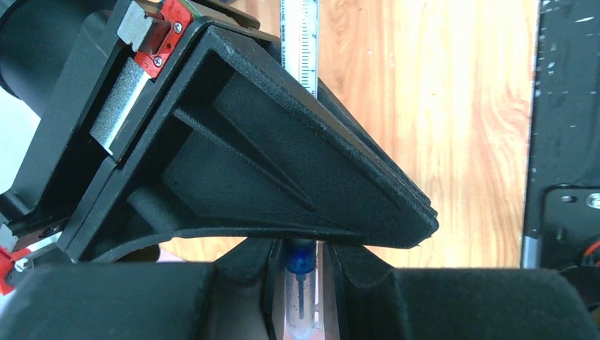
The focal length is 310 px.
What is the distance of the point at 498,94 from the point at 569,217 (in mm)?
129

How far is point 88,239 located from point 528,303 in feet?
0.39

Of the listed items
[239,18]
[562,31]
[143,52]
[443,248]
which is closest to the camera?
[143,52]

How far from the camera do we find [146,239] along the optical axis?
0.10 m

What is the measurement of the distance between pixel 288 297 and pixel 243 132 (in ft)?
0.21

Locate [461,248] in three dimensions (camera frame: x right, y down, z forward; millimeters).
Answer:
(166, 81, 323)

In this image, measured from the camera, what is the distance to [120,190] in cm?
9.0

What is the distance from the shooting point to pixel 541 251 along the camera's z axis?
290mm

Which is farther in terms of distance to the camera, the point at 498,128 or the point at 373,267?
the point at 498,128

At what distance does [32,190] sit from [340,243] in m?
0.09

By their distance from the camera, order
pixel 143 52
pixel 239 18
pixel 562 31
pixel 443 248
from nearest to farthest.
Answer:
pixel 143 52
pixel 239 18
pixel 562 31
pixel 443 248

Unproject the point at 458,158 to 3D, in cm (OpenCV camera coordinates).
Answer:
(15.1, -1.5, 29.9)

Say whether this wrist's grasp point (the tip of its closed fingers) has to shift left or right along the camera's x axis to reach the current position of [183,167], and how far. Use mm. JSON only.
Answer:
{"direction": "left", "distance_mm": 38}

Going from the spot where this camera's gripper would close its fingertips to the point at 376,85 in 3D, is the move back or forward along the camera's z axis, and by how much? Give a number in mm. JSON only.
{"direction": "forward", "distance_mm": 159}

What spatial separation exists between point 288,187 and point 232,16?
0.06 m

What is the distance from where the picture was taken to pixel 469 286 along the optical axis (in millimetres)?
33

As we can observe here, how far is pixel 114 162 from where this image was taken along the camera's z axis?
8.5 cm

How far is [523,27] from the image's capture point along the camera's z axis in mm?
253

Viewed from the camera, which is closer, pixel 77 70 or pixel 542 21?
pixel 77 70

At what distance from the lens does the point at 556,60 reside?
25.1 centimetres

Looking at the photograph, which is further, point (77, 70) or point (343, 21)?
point (343, 21)

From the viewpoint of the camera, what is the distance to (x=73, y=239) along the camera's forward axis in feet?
0.34

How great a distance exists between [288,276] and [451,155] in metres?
0.25

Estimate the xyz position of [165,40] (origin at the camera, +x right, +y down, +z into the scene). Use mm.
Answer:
(-32, -30, 69)

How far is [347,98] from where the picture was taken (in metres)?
0.32

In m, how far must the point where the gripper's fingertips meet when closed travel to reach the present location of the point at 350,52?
0.22

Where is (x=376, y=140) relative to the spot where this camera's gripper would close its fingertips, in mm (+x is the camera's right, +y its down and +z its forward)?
(76, -53, 174)
